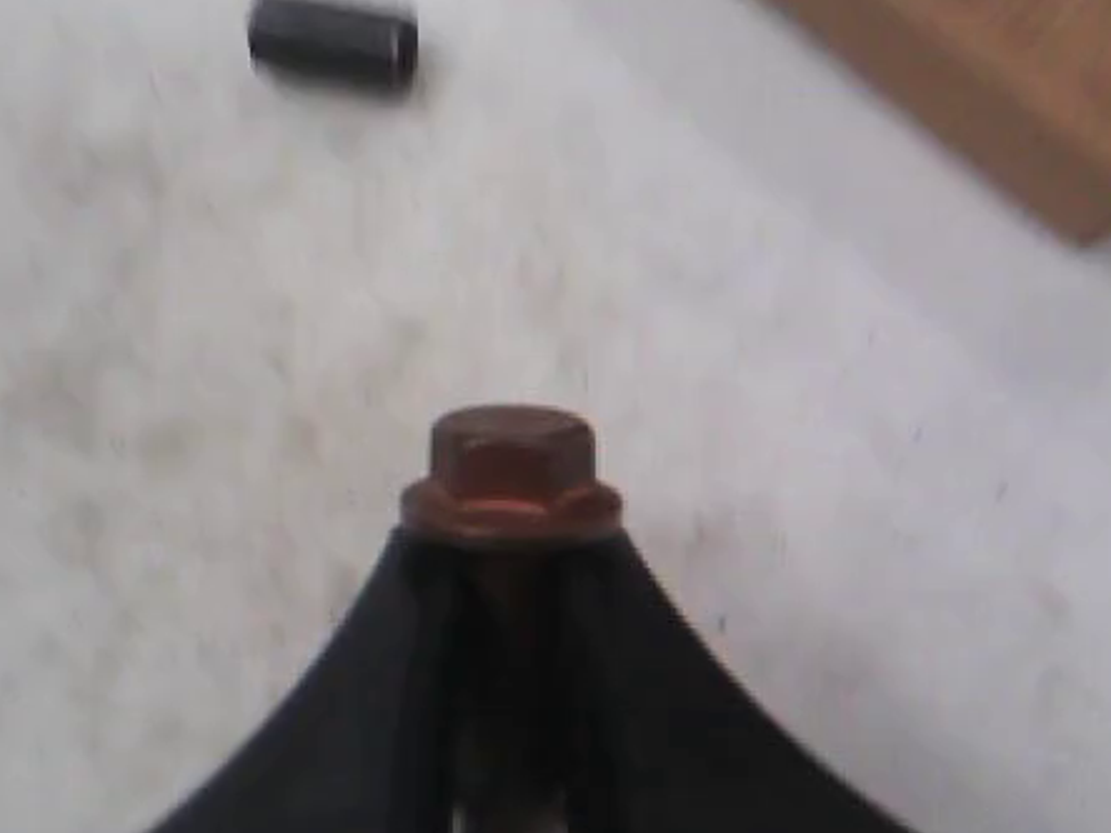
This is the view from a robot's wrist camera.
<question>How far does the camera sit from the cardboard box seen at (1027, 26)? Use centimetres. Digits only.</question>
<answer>27.1</answer>
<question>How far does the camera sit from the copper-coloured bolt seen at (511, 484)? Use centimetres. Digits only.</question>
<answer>10.8</answer>
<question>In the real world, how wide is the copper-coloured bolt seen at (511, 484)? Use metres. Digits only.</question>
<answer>0.016</answer>
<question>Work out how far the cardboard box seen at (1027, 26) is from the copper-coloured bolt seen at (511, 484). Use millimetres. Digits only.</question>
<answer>211</answer>
